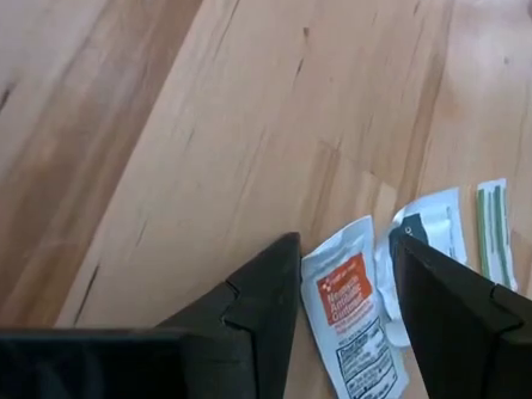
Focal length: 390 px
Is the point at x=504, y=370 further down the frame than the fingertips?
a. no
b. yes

b

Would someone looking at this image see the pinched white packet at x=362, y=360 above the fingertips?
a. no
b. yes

a

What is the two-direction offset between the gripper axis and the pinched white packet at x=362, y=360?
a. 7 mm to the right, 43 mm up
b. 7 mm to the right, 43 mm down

b

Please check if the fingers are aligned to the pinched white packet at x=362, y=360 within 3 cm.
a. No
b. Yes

a

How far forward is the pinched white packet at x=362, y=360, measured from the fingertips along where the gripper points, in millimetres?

6 mm.

